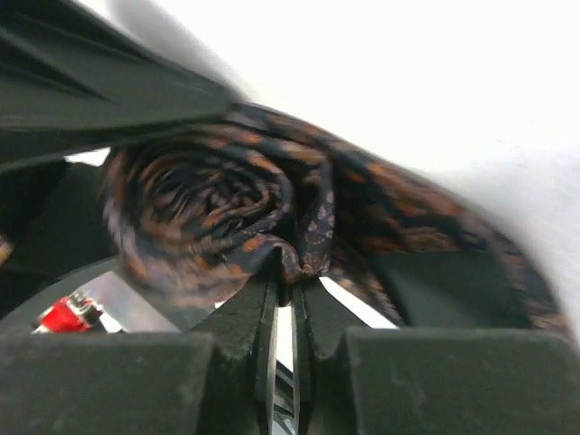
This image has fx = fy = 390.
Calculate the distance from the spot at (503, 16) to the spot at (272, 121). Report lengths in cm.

6.9 centimetres

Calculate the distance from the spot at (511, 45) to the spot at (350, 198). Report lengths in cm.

6.0 centimetres

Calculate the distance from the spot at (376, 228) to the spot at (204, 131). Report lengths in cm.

6.5 centimetres

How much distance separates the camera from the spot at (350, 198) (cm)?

12.5 centimetres

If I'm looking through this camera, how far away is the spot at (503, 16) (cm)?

7.6 centimetres

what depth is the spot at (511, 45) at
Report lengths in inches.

3.1 inches

